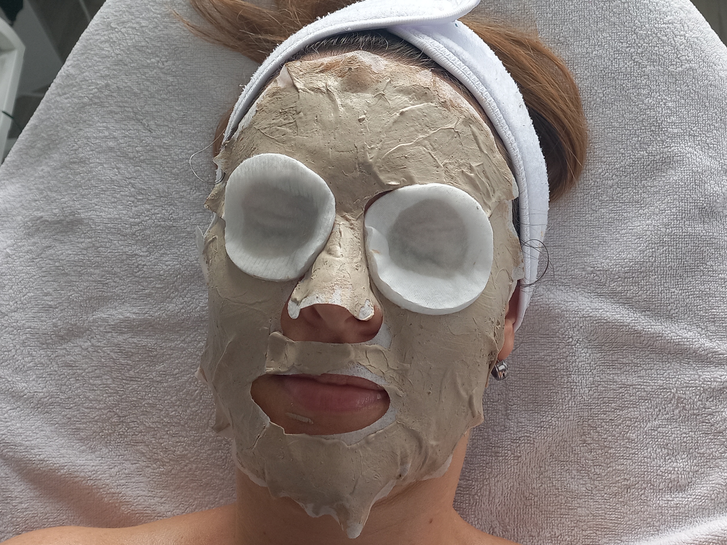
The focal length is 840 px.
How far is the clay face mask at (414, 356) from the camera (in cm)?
37.2
